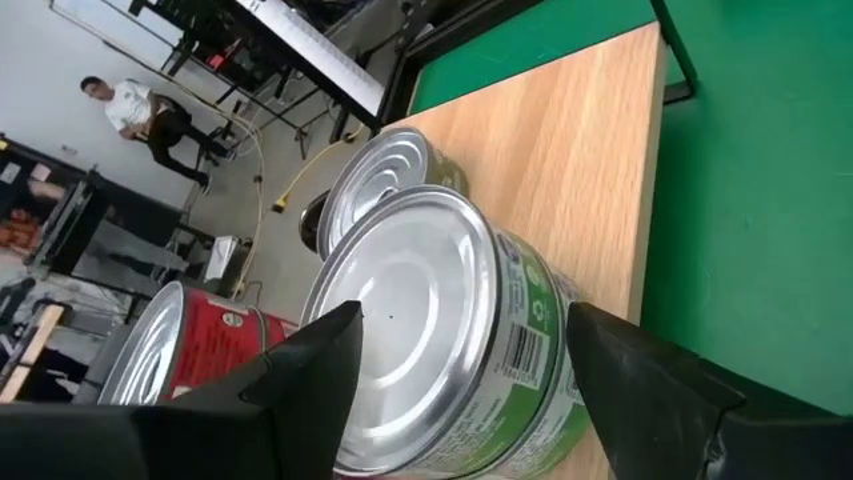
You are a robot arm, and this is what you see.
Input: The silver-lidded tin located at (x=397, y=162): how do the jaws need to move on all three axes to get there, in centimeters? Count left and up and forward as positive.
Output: 2.7, 1.9, 12.9
